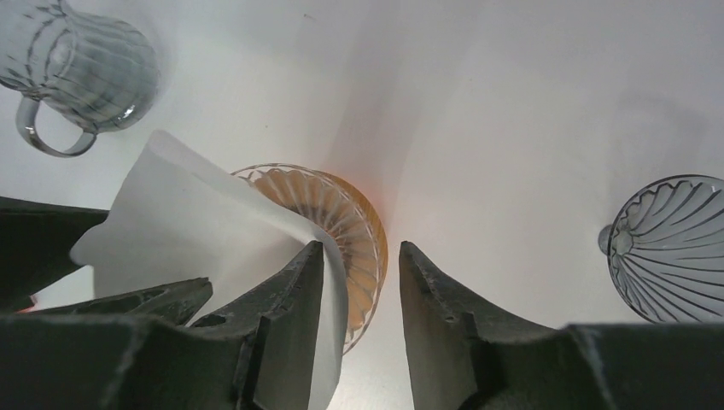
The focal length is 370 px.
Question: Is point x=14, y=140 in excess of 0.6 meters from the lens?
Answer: No

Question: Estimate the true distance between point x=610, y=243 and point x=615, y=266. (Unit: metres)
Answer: Looks like 0.019 meters.

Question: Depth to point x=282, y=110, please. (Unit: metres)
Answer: That's 0.360 meters.

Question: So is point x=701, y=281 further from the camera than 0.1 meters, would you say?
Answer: Yes

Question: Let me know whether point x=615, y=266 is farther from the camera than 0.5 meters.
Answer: No

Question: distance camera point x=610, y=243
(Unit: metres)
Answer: Somewhere near 0.256 meters.

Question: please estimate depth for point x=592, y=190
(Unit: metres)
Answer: Close to 0.337 meters.

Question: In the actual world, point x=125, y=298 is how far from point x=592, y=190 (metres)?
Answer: They're about 0.364 meters apart.

